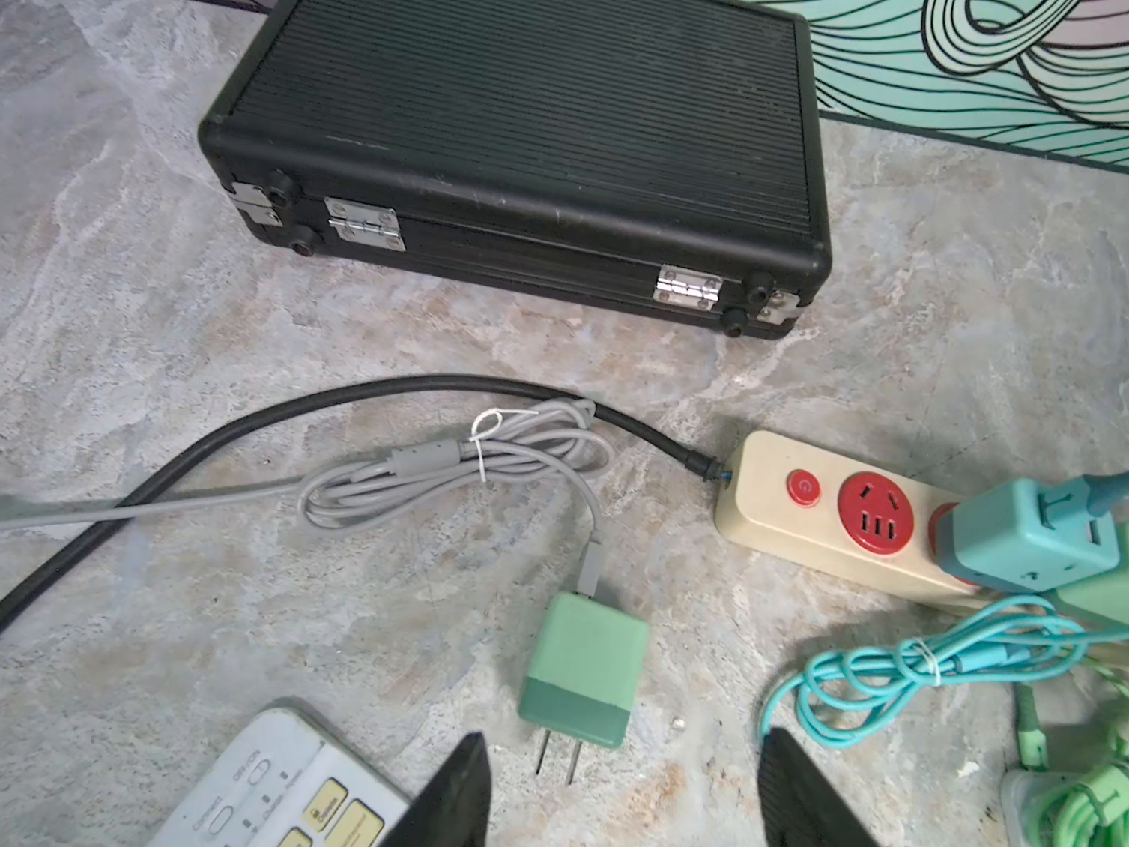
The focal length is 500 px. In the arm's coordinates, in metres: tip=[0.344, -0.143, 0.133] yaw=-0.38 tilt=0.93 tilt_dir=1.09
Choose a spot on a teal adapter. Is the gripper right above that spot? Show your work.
Teal adapter: at (1021, 537)
Spot straight below the gripper: (587, 733)
Error right in the image ≈ 0.156 m
Error up in the image ≈ 0.061 m
Image right, in the arm's axes = (cos(yaw), sin(yaw)) = (cos(-0.38), sin(-0.38)) = (0.929, -0.371)
Image up, in the arm's axes = (-sin(yaw), cos(yaw)) = (0.371, 0.929)
Move = error right × image right + error up × image up = 0.156 × (0.929, -0.371) + 0.061 × (0.371, 0.929) = (0.168, -0.001) m
Goal = tip + move = (0.344, -0.143) + (0.168, -0.001) = (0.512, -0.144) m
Distance to move = √(0.168² + (-0.001)²) = 0.168 m
Lined up (within 0.02 m)? 0.168 ≥ 0.02, so no
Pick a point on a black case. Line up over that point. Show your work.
Black case: at (531, 139)
Spot straight below the gripper: (587, 733)
Error right in the image ≈ -0.039 m
Error up in the image ≈ 0.246 m
Image right, in the arm's axes = (cos(yaw), sin(yaw)) = (cos(-0.38), sin(-0.38)) = (0.929, -0.371)
Image up, in the arm's axes = (-sin(yaw), cos(yaw)) = (0.371, 0.929)
Move = error right × image right + error up × image up = -0.039 × (0.929, -0.371) + 0.246 × (0.371, 0.929) = (0.055, 0.243) m
Goal = tip + move = (0.344, -0.143) + (0.055, 0.243) = (0.399, 0.100) m
Distance to move = √(0.055² + 0.243²) = 0.249 m
Lined up before moving (within 0.02 m)? 0.249 ≥ 0.02, so no
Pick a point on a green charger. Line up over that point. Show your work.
Green charger: at (586, 677)
Spot straight below the gripper: (587, 733)
Error right in the image ≈ -0.001 m
Error up in the image ≈ 0.018 m
Image right, in the arm's axes = (cos(yaw), sin(yaw)) = (cos(-0.38), sin(-0.38)) = (0.929, -0.371)
Image up, in the arm's axes = (-sin(yaw), cos(yaw)) = (0.371, 0.929)
Move = error right × image right + error up × image up = -0.001 × (0.929, -0.371) + 0.018 × (0.371, 0.929) = (0.006, 0.017) m
Goal = tip + move = (0.344, -0.143) + (0.006, 0.017) = (0.350, -0.126) m
Distance to move = √(0.006² + 0.017²) = 0.018 m
Lined up before moving (within 0.02 m)? 0.018 < 0.02, so yes
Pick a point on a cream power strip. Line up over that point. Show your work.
Cream power strip: at (764, 507)
Spot straight below the gripper: (587, 733)
Error right in the image ≈ 0.078 m
Error up in the image ≈ 0.086 m
Image right, in the arm's axes = (cos(yaw), sin(yaw)) = (cos(-0.38), sin(-0.38)) = (0.929, -0.371)
Image up, in the arm's axes = (-sin(yaw), cos(yaw)) = (0.371, 0.929)
Move = error right × image right + error up × image up = 0.078 × (0.929, -0.371) + 0.086 × (0.371, 0.929) = (0.104, 0.051) m
Goal = tip + move = (0.344, -0.143) + (0.104, 0.051) = (0.448, -0.092) m
Distance to move = √(0.104² + 0.051²) = 0.116 m
Lined up before moving (within 0.02 m)? 0.116 ≥ 0.02, so no
